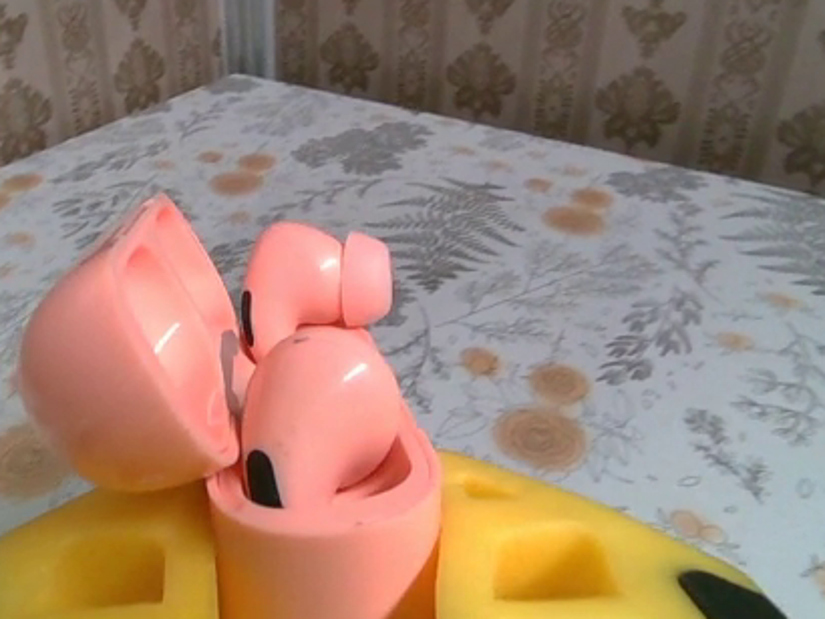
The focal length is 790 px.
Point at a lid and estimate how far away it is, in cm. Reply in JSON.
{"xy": [131, 368], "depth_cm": 5.9}
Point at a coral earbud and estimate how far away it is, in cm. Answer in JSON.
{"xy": [306, 278], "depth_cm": 10.1}
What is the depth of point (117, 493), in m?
0.075
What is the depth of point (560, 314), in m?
0.427
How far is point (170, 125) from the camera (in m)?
0.688
